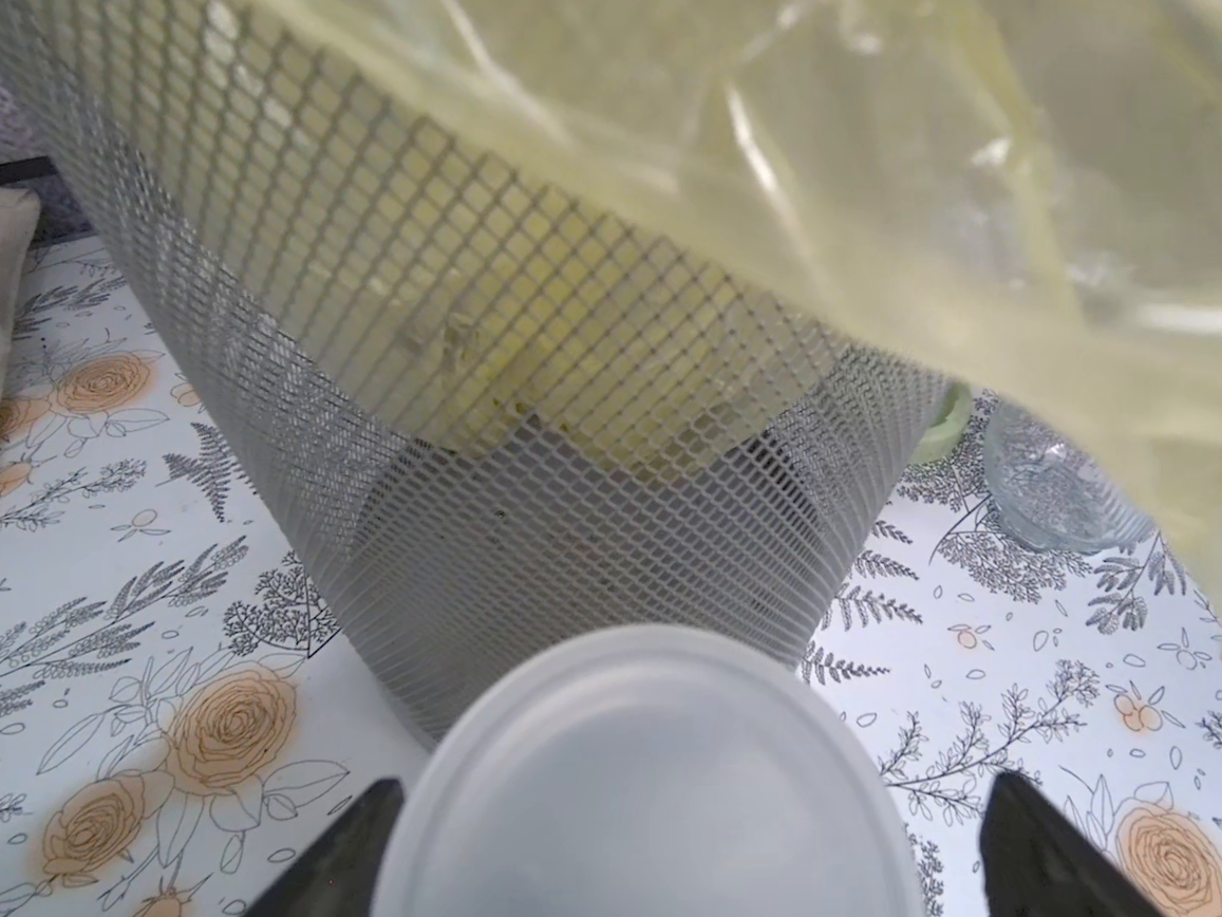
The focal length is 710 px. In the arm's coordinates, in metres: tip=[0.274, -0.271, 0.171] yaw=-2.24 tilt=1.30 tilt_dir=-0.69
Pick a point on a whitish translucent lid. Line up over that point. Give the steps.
Whitish translucent lid: at (645, 869)
Going straight down, the gripper lands at: (688, 804)
Offset right in the image ≈ -0.006 m
Offset up in the image ≈ -0.011 m
Image right, in the arm's axes = (cos(yaw), sin(yaw)) = (cos(-2.24), sin(-2.24)) = (-0.620, -0.784)
Image up, in the arm's axes = (-sin(yaw), cos(yaw)) = (0.784, -0.620)
Move = offset right · image right + offset up · image up = -0.006 · (-0.620, -0.784) + (-0.011) · (0.784, -0.620) = (-0.005, 0.012) m
Goal = tip + move = (0.274, -0.271) + (-0.005, 0.012) = (0.269, -0.259) m
Distance to move = √((-0.005)² + 0.012²) = 0.013 m
Lined up before the move (within 0.02 m)? 0.013 < 0.02, so yes
